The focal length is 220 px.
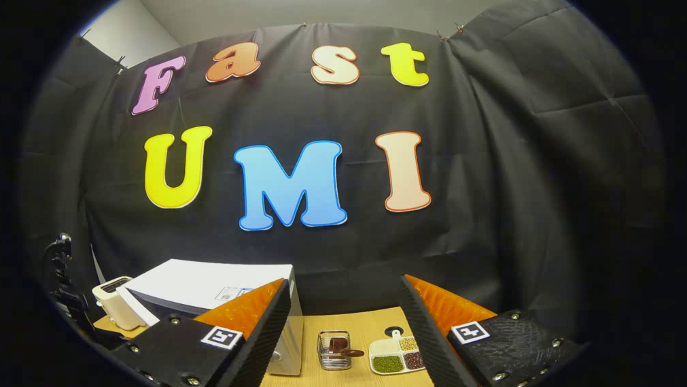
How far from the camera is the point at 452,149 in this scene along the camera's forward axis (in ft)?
2.388

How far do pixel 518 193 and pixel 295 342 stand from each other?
0.826m

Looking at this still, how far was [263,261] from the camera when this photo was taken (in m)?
0.637

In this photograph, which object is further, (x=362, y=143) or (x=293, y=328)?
(x=362, y=143)

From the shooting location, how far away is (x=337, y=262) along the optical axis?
668 millimetres

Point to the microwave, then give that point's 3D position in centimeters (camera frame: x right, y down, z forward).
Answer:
[202,281], at (-34.0, 24.5, 40.4)

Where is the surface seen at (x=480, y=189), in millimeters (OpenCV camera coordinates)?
(507, -14, 691)

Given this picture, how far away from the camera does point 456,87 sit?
72.2 cm

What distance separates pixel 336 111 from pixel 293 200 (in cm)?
36.3

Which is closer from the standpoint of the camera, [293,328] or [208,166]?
[293,328]

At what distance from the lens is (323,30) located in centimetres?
68.1

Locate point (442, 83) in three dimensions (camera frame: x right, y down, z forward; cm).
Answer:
(42.3, -52.1, 73.7)

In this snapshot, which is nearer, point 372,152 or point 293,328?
point 293,328

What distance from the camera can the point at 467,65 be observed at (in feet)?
2.237

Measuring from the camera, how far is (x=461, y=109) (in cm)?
71.8

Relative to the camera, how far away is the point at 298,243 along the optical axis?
0.657m

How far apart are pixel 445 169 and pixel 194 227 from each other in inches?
35.89

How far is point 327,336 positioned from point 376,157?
0.616 metres
